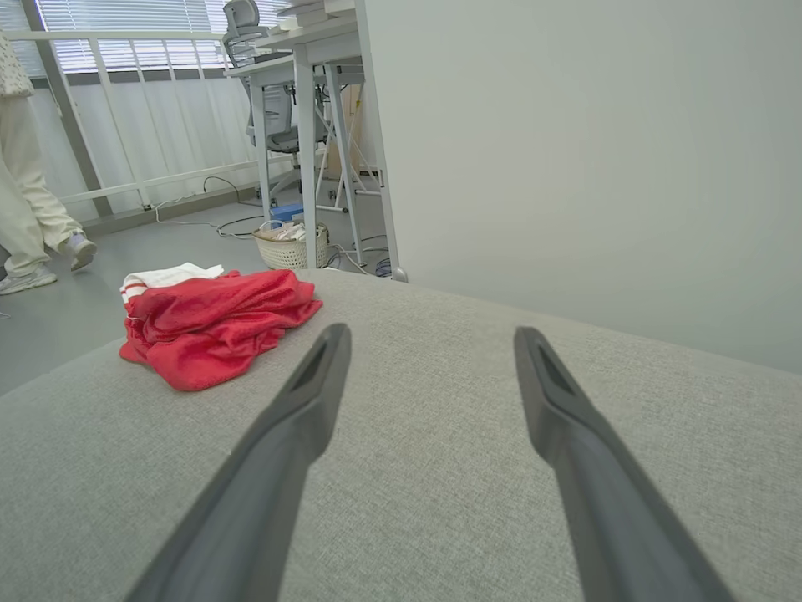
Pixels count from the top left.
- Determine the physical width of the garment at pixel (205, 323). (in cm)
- ~9.0 cm
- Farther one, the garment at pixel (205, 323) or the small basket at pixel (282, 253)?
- the small basket
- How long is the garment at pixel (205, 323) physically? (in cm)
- ~21.9 cm
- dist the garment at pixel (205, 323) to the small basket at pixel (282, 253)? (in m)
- ~1.305 m
